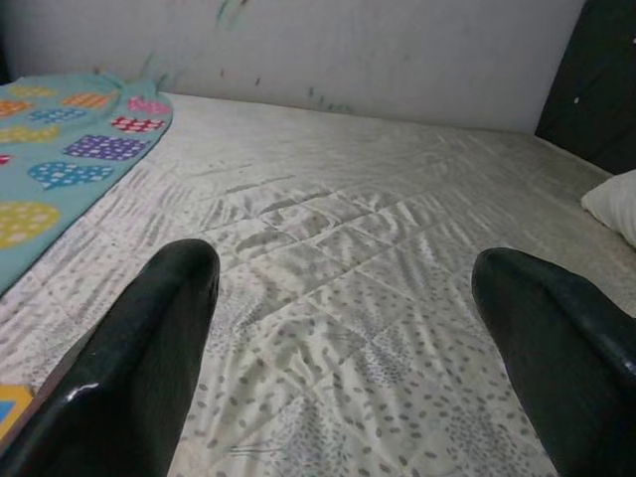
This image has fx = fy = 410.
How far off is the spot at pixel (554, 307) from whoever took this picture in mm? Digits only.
72
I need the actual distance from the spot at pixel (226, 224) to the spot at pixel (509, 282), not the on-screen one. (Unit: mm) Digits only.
557
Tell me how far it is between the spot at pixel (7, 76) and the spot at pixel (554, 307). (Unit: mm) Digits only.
1737
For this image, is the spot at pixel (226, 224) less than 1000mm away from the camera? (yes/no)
yes
